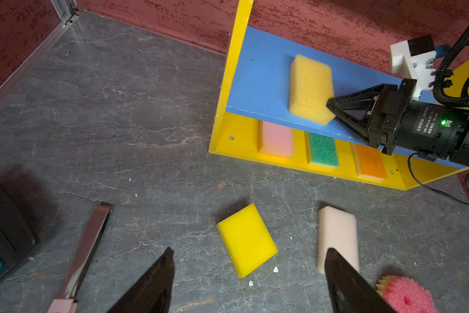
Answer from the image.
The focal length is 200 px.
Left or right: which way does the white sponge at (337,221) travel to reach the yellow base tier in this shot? left
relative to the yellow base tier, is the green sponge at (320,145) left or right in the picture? right
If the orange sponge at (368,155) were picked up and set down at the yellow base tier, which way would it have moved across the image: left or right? left
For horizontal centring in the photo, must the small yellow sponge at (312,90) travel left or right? left
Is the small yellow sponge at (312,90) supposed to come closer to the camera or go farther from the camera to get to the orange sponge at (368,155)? farther
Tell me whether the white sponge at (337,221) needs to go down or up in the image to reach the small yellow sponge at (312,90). up
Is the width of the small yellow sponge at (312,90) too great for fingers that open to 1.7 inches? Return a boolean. true
